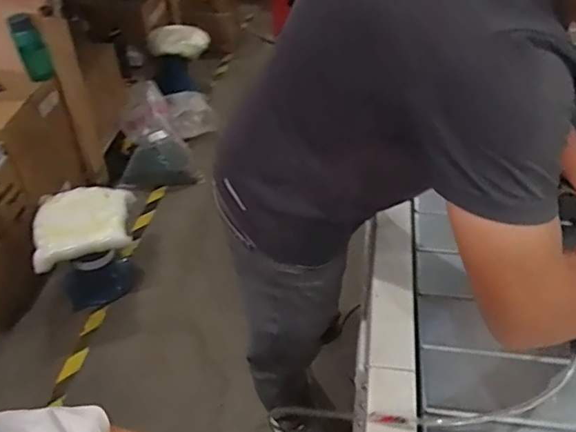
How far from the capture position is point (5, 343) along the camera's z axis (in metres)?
1.765

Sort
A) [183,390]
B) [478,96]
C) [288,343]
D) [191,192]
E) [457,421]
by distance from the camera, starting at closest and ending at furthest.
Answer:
[478,96] < [457,421] < [288,343] < [183,390] < [191,192]

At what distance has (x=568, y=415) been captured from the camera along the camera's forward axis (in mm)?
690

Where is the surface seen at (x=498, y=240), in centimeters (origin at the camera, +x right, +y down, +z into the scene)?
(19.9, 2.3, 51.2)

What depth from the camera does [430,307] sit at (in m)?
0.846

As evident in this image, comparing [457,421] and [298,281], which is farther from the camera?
[298,281]

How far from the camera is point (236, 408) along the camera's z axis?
5.189 feet

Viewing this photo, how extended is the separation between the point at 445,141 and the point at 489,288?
6.10 inches

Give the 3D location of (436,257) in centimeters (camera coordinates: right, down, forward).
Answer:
(26.3, 7.3, 96.5)

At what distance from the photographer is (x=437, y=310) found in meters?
0.841

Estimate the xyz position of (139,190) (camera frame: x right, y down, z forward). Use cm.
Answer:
(-64.7, -11.3, 239.8)

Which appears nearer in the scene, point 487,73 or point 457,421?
point 487,73

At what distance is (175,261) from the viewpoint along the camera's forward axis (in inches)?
82.61

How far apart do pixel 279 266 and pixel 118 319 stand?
3.856ft

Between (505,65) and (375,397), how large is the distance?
1.481 feet

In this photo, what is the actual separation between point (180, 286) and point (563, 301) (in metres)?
1.650

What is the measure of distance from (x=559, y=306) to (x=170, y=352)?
149.1cm

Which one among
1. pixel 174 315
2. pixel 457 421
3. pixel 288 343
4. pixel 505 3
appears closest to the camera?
pixel 505 3

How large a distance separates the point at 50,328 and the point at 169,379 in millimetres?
426

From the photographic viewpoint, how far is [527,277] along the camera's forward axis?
1.688ft

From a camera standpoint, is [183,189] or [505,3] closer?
[505,3]

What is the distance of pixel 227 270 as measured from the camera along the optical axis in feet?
6.869

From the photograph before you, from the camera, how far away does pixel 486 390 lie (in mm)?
728
